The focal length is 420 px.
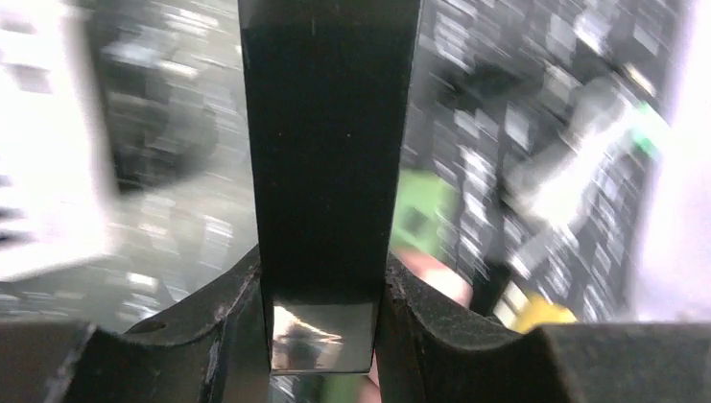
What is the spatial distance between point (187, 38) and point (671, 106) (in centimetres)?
64.7

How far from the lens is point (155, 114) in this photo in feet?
0.62

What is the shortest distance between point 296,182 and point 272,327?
0.143ft

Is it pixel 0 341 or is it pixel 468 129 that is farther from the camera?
pixel 468 129

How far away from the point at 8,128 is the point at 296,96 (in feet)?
0.41

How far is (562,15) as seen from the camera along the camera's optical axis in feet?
1.23

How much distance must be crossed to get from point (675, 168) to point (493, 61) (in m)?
0.46

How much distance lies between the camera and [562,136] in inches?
16.88

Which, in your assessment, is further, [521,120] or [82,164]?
[521,120]

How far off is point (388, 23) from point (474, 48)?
0.27 metres

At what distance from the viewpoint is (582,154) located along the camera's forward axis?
0.38 metres

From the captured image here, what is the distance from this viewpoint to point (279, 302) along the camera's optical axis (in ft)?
0.34

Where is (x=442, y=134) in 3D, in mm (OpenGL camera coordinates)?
(65, 50, -317)

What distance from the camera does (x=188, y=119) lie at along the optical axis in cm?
20.0

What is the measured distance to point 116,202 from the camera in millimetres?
189

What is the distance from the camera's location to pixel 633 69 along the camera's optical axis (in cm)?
48.9

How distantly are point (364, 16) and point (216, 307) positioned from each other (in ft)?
0.20

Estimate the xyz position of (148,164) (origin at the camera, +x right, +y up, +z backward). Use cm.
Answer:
(-10.0, 1.8, -19.4)

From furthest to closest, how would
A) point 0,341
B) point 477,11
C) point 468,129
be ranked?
1. point 468,129
2. point 477,11
3. point 0,341

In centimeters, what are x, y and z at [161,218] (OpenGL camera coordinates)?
(-9.8, -0.8, -20.4)

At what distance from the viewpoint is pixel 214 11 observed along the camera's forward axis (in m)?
0.20

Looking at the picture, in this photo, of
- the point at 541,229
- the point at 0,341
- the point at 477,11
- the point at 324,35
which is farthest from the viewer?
the point at 541,229
